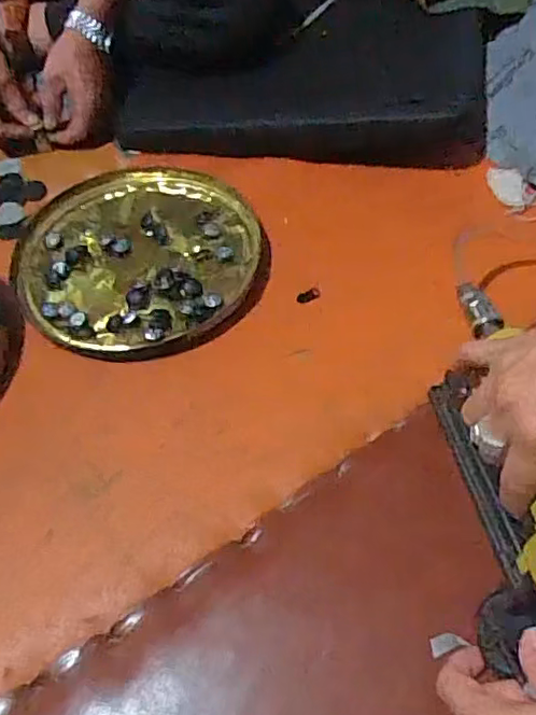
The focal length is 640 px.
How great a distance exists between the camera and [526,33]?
0.769 meters

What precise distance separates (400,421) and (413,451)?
0.036m

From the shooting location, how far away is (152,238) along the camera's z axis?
697 millimetres

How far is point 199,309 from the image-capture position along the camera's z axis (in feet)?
2.065

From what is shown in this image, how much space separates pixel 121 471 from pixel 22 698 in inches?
7.23

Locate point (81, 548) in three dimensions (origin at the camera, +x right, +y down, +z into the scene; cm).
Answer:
(-15.1, 15.4, 50.0)

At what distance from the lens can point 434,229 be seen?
0.709m

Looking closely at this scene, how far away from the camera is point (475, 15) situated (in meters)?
0.791

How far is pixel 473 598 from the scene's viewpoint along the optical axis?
0.474 m

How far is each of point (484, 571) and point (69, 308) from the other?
1.479ft

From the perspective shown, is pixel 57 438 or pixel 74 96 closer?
pixel 57 438

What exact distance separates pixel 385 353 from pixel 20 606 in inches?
15.19

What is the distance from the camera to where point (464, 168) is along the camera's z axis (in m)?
0.745

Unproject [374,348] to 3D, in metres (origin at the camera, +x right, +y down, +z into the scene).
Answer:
(0.101, -0.008, 0.620)

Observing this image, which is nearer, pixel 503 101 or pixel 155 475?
pixel 155 475

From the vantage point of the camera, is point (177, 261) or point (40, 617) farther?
point (177, 261)

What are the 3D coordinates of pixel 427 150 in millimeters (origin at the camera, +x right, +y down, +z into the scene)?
(185, -240, 761)

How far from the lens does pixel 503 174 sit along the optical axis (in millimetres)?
727

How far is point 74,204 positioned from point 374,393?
39.6 centimetres

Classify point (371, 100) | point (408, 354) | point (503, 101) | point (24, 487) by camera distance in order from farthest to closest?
point (371, 100), point (503, 101), point (408, 354), point (24, 487)

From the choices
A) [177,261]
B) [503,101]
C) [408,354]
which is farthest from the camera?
[503,101]

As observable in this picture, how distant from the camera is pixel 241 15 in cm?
78.3

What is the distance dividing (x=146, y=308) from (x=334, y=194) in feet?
0.830
